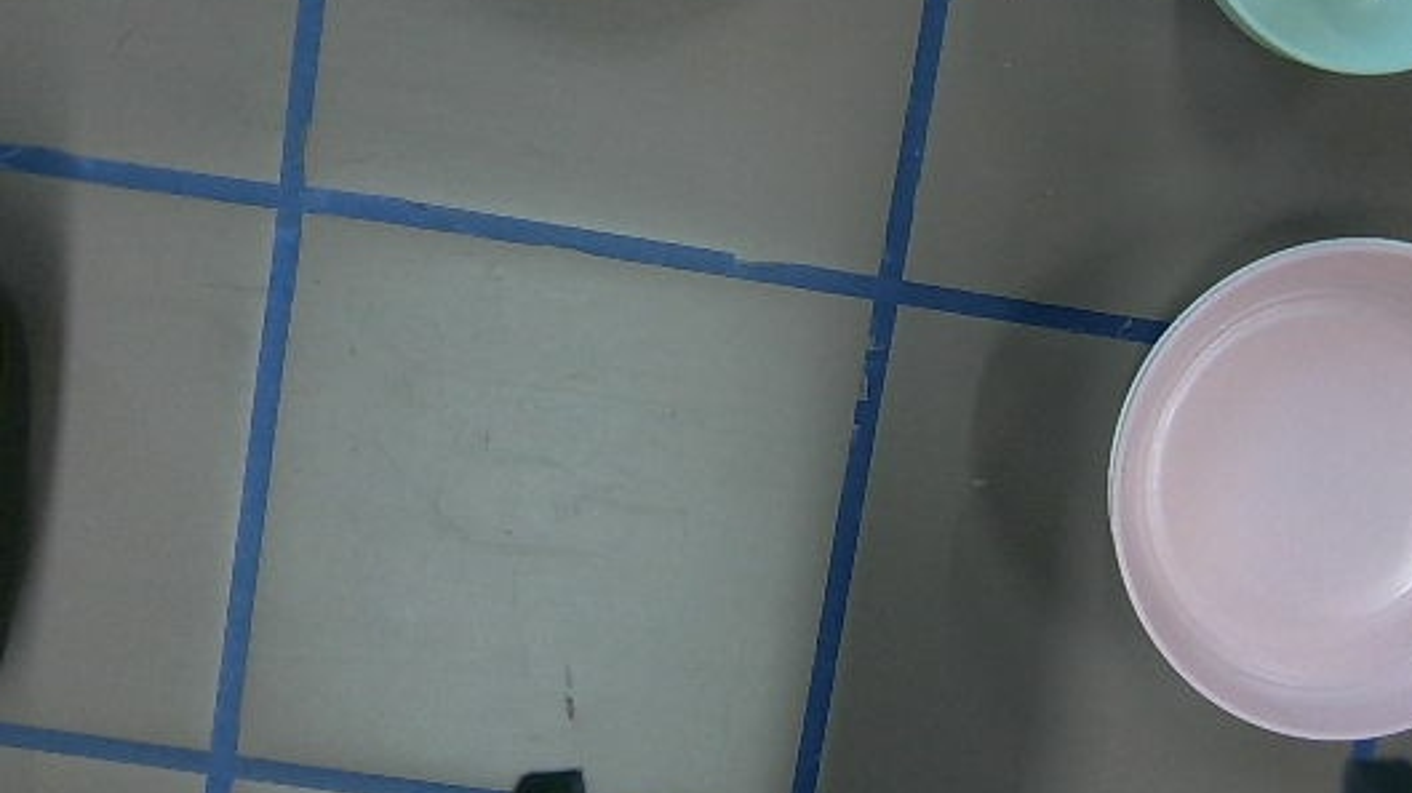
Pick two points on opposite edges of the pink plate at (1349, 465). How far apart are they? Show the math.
Real size ~ 20.7 cm
Edges: (1349, 241), (1349, 738)
Size in the image = 738 - 241 = 497 px
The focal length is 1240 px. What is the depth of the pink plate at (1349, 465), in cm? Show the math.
Depth = focal length * real size / size in the image = 1240 * 20.7 / 497 = 51.6 cm
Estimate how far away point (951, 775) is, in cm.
53.6
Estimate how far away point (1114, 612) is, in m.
0.534
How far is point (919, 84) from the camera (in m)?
0.506
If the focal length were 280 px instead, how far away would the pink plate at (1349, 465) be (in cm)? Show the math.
Depth = focal length * real size / size in the image = 280 * 20.7 / 497 = 11.7 cm
